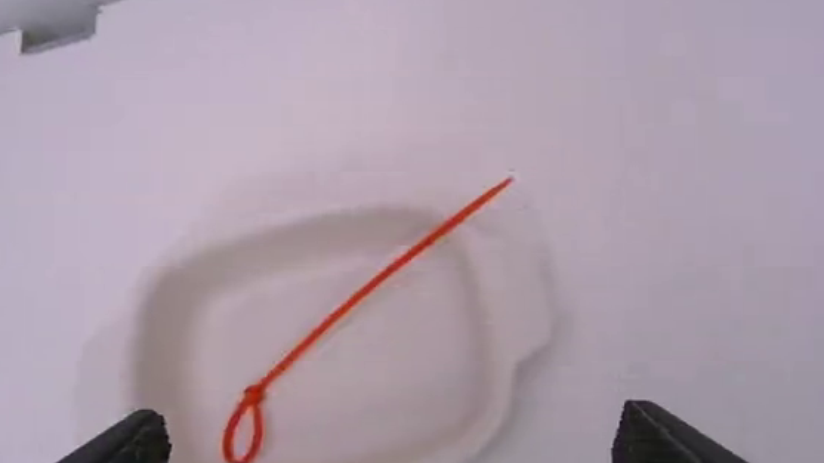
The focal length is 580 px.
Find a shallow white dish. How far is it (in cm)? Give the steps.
Pixel: (403, 392)
Opposite edges: (81, 380), (549, 298)
Apparent size = √((549 − 81)² + (380 − 298)²) = 475 px
Real size ≈ 24.2 cm
Depth = focal length × real size ÷ apparent size = 580 × 24.2 ÷ 475 = 29.5 cm
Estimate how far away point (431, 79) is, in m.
0.380
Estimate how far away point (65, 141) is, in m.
0.416
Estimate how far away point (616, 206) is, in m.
0.324
